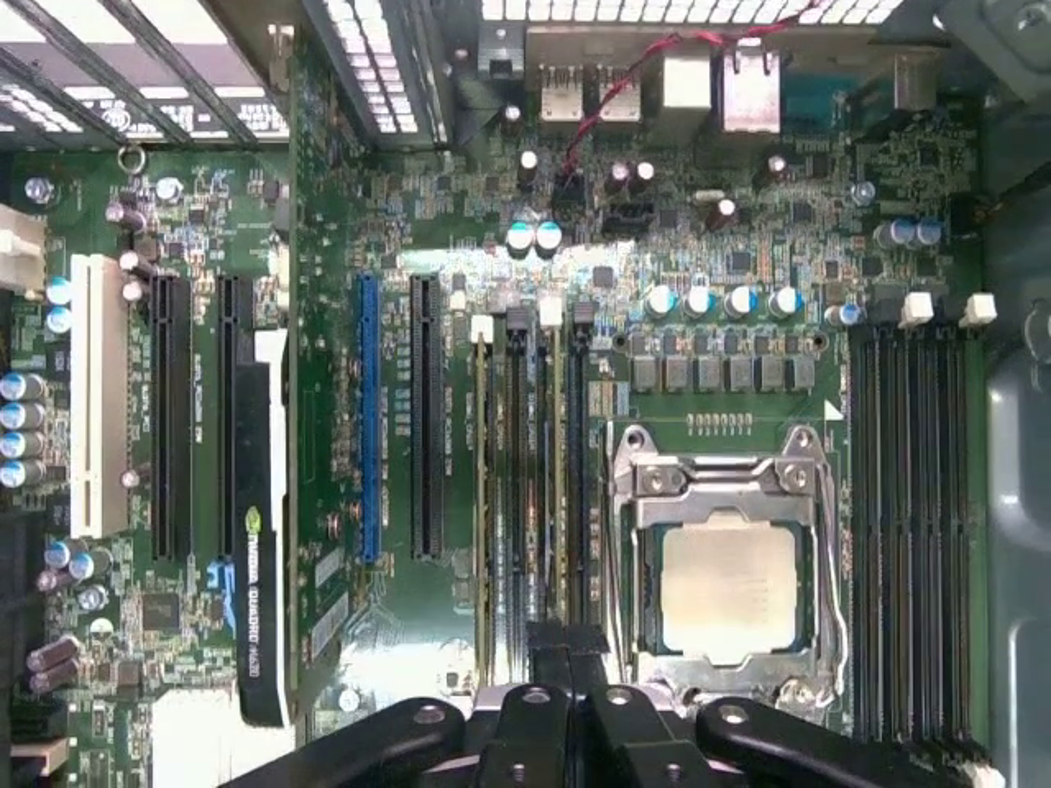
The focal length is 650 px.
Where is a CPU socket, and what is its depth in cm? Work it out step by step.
Location: (731, 608)
Endpoints: (624, 572), (836, 572)
Span in the image = 836 - 624 = 212 px
Real span ~ 6.9 cm
Distance from the camera = focal length * real span / span in the image = 650 * 6.9 / 212 = 21.2 cm
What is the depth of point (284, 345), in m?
0.14
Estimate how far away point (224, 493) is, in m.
0.20
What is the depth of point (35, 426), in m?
0.20
